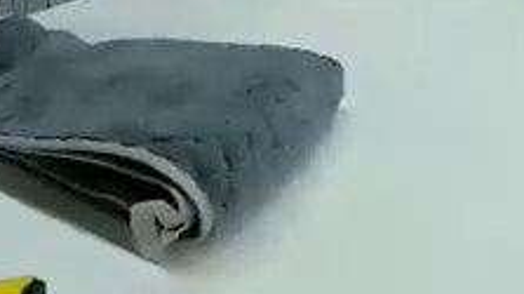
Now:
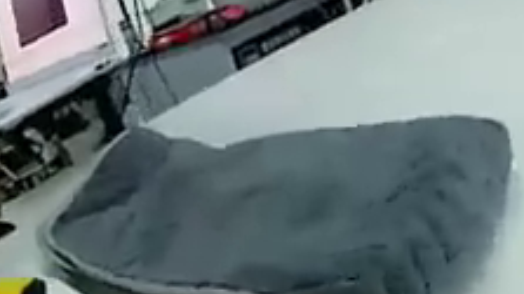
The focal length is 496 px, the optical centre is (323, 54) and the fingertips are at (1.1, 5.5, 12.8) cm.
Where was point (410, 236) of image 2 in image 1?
[247, 125]
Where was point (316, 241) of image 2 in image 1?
[170, 116]
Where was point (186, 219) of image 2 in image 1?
[55, 94]
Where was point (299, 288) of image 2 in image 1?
[155, 140]
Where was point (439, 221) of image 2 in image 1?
[272, 118]
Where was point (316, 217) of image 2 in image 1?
[171, 102]
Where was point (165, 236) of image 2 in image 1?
[38, 103]
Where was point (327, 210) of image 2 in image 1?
[181, 98]
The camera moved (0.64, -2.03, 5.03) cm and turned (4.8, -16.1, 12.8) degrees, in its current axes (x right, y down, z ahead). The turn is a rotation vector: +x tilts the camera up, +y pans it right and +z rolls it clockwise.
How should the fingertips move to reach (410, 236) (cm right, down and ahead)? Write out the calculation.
Match in image 1: (247, 125)
Lens distortion: too large to triangulate
Depth by eye ≈ 19.3 cm
Right of the camera ≈ 3.6 cm
Down from the camera ≈ 7.5 cm
From the fingertips = (right, down, depth) − fingertips = (3.6, 7.5, 19.3) − (1.1, 5.5, 12.8) = (2.5, 2.0, 6.5) cm
Between the fingers? no
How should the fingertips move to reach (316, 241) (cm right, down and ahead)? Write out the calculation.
Match in image 1: (170, 116)
Lens distortion: too large to triangulate
Depth by eye ≈ 21.1 cm
Right of the camera ≈ -0.3 cm
Down from the camera ≈ 8.4 cm
From the fingertips = (right, down, depth) − fingertips = (-0.3, 8.4, 21.1) − (1.1, 5.5, 12.8) = (-1.4, 2.9, 8.3) cm
Between the fingers? no
